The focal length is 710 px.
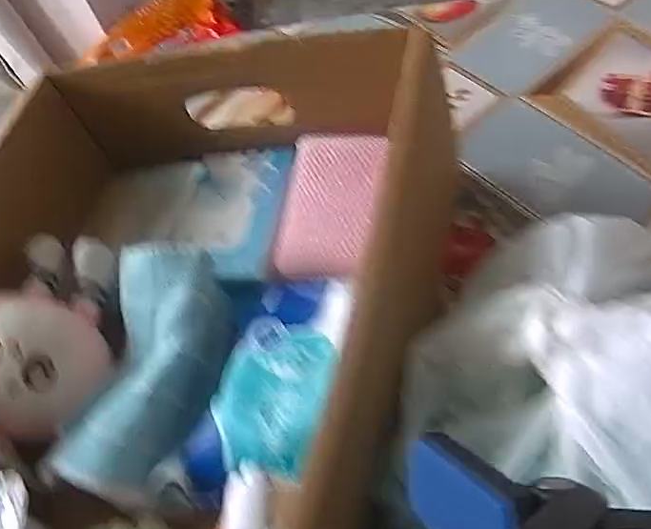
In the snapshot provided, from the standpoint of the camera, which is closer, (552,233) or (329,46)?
(552,233)

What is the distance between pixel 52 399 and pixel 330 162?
0.221m

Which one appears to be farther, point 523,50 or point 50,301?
point 523,50

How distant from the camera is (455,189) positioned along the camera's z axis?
1.411 feet

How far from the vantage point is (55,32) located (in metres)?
1.518

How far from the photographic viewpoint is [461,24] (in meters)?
0.558

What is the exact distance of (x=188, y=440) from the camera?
0.347m

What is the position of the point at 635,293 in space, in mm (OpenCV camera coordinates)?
(134, 11, 284)

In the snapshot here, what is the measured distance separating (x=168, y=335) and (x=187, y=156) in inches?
7.15

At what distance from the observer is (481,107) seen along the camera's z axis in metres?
0.495

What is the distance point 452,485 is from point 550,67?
0.451m

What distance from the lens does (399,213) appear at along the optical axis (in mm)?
310

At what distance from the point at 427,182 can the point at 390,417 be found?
0.126 m

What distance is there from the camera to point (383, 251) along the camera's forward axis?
0.955 ft

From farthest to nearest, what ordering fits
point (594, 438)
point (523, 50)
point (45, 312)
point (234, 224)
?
point (523, 50), point (234, 224), point (45, 312), point (594, 438)

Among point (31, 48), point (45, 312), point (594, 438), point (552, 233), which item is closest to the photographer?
point (594, 438)

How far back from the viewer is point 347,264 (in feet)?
1.319

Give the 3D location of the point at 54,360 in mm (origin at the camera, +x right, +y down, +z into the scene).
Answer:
(-149, 54, 372)

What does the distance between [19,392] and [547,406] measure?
0.897 ft

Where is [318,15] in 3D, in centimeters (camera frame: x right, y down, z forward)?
(-0.2, -53.0, 145.8)

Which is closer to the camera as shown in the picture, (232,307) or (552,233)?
(552,233)

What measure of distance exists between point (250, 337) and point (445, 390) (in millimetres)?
119

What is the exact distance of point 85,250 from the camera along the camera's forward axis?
412mm
